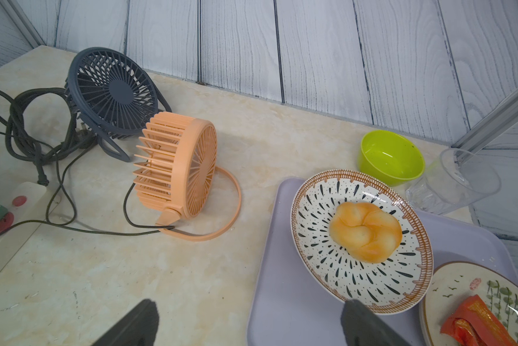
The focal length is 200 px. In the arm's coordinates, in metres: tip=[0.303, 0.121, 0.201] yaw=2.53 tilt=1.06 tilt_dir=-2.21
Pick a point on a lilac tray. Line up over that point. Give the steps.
Lilac tray: at (293, 324)
Spot straight below the gripper: (243, 321)
Error right in the image ~ 0.064 m
Error up in the image ~ -0.001 m
Image right, in the arm's axes = (cos(yaw), sin(yaw)) = (cos(2.53), sin(2.53)) = (-0.819, 0.574)
Image up, in the arm's axes = (-sin(yaw), cos(yaw)) = (-0.574, -0.819)
Move = error right * image right + error up * image up = 0.064 * (-0.819, 0.574) + (-0.001) * (-0.574, -0.819) = (-0.052, 0.038) m
New position = tip + move = (0.303, 0.121) + (-0.052, 0.038) = (0.251, 0.159) m
Distance to move = sqrt((-0.052)**2 + 0.038**2) = 0.064 m
Lined up before the move (within 0.02 m)? 0.064 >= 0.02, so no
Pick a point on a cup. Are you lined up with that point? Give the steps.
Cup: at (433, 196)
Spot straight below the gripper: (243, 321)
Error right in the image ~ 0.297 m
Error up in the image ~ 0.161 m
Image right, in the arm's axes = (cos(yaw), sin(yaw)) = (cos(2.53), sin(2.53)) = (-0.819, 0.574)
Image up, in the arm's axes = (-sin(yaw), cos(yaw)) = (-0.574, -0.819)
Move = error right * image right + error up * image up = 0.297 * (-0.819, 0.574) + 0.161 * (-0.574, -0.819) = (-0.336, 0.039) m
New position = tip + move = (0.303, 0.121) + (-0.336, 0.039) = (-0.033, 0.160) m
Distance to move = sqrt((-0.336)**2 + 0.039**2) = 0.338 m
Lined up (within 0.02 m)? 0.338 >= 0.02, so no
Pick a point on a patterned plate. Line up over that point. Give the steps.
Patterned plate: at (390, 285)
Spot straight below the gripper: (243, 321)
Error right in the image ~ 0.195 m
Error up in the image ~ 0.040 m
Image right, in the arm's axes = (cos(yaw), sin(yaw)) = (cos(2.53), sin(2.53)) = (-0.819, 0.574)
Image up, in the arm's axes = (-sin(yaw), cos(yaw)) = (-0.574, -0.819)
Move = error right * image right + error up * image up = 0.195 * (-0.819, 0.574) + 0.040 * (-0.574, -0.819) = (-0.183, 0.079) m
New position = tip + move = (0.303, 0.121) + (-0.183, 0.079) = (0.120, 0.200) m
Distance to move = sqrt((-0.183)**2 + 0.079**2) = 0.199 m
Lined up before the move (within 0.02 m)? 0.199 >= 0.02, so no
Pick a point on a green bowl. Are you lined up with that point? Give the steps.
Green bowl: at (390, 159)
Spot straight below the gripper: (243, 321)
Error right in the image ~ 0.287 m
Error up in the image ~ 0.263 m
Image right, in the arm's axes = (cos(yaw), sin(yaw)) = (cos(2.53), sin(2.53)) = (-0.819, 0.574)
Image up, in the arm's axes = (-sin(yaw), cos(yaw)) = (-0.574, -0.819)
Move = error right * image right + error up * image up = 0.287 * (-0.819, 0.574) + 0.263 * (-0.574, -0.819) = (-0.386, -0.051) m
New position = tip + move = (0.303, 0.121) + (-0.386, -0.051) = (-0.083, 0.070) m
Distance to move = sqrt((-0.386)**2 + (-0.051)**2) = 0.389 m
Lined up (within 0.02 m)? 0.389 >= 0.02, so no
